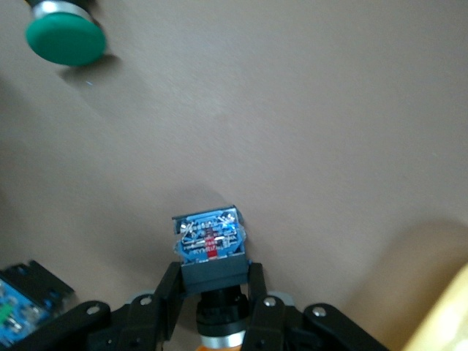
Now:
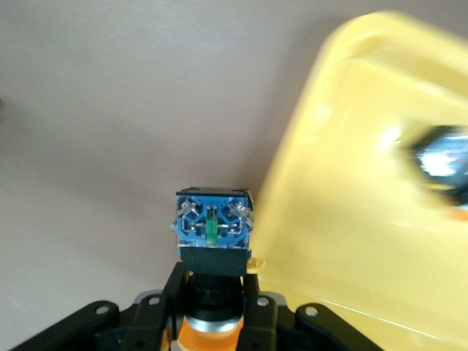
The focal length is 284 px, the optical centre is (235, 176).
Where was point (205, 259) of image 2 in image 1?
moved
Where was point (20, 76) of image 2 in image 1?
[30, 170]
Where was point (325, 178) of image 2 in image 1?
out of view
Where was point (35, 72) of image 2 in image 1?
[51, 171]
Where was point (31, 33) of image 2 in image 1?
[70, 128]
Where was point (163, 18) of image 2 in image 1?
[235, 160]
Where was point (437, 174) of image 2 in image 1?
out of view
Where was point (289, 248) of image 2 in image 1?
out of view
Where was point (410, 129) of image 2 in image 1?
out of view
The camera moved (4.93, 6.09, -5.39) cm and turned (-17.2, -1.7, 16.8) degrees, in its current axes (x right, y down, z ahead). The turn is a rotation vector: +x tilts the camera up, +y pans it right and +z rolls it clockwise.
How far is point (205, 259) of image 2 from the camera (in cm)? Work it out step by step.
Same point in image 1: it moved, so can't triangulate
Depth by eye ≈ 12.8 cm
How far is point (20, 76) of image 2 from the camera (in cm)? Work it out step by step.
Same point in image 1: (30, 170)
Lens distortion: small
With the camera's turn undone = (30, 170) rotated by (17.2, 1.7, -16.8) degrees = (33, 144)
Parallax in y = 144 - 76 = 68 px
Pixels from centre = 144 - 176 = -32 px
Depth = (focal length * move down - pixels from centre * move ahead) / parallax = (284 * 6.09 - (-32) * (-5.39)) / 68 = (1729.56 - 172.48) / 68 = 1557.08 / 68 = 22.9 cm
